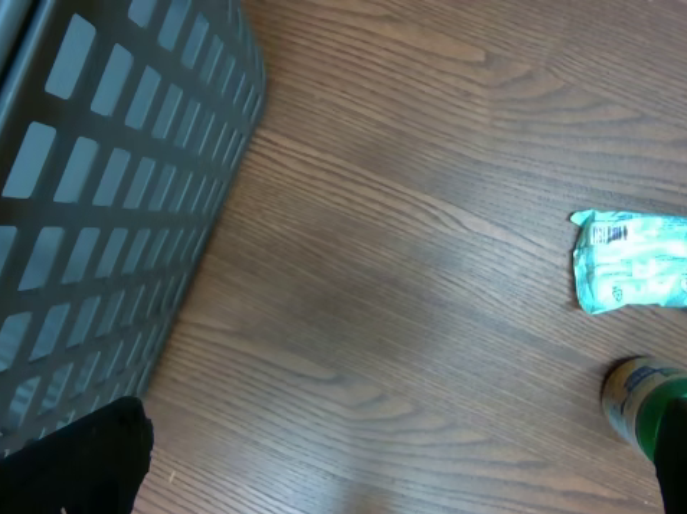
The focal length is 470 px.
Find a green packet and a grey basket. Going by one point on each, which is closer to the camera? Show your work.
Green packet: at (658, 259), depth ≈ 33.8 cm
Grey basket: at (66, 216), depth ≈ 17.9 cm
Comparison: 17.9 < 33.8
Closer: grey basket
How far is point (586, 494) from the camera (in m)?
0.376
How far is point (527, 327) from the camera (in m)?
0.375
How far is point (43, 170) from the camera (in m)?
0.157
